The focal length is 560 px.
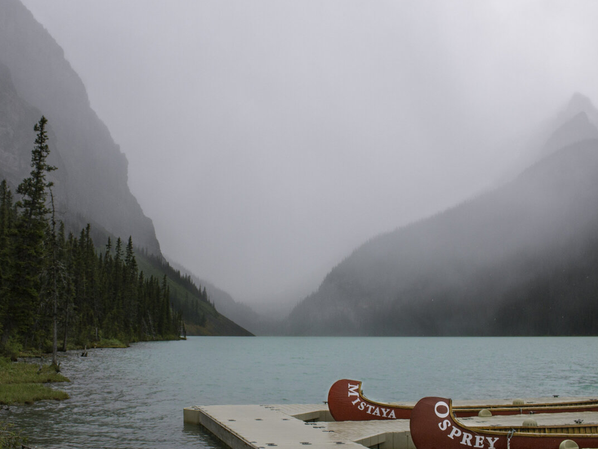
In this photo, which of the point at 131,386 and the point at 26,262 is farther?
the point at 26,262

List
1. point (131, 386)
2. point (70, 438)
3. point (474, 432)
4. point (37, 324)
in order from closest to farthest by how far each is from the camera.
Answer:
point (474, 432) < point (70, 438) < point (131, 386) < point (37, 324)

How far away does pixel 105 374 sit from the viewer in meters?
51.2

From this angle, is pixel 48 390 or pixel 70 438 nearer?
pixel 70 438

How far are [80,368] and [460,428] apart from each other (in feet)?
162

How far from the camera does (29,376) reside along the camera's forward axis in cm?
3935

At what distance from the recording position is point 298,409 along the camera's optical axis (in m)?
25.3

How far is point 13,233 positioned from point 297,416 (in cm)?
4913

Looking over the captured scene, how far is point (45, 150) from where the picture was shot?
161 feet

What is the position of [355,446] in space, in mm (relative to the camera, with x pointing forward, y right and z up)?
(16272, 1594, -6353)

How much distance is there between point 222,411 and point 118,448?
18.7 feet

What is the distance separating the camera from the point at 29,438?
20.2 metres

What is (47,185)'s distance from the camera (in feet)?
160

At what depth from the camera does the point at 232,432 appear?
19.1 meters

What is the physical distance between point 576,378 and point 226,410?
164 feet

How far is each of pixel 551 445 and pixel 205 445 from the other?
11313 millimetres

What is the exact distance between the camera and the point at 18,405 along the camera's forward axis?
28783mm

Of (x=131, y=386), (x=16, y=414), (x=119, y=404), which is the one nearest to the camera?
(x=16, y=414)

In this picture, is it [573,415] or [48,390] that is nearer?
[573,415]

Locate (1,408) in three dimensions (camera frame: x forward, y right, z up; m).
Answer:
(27.29, -14.85, -9.17)

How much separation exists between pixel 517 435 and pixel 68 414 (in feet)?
67.2

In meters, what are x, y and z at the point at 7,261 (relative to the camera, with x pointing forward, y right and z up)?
(63.24, -33.69, -4.30)

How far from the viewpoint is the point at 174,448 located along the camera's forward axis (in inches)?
773
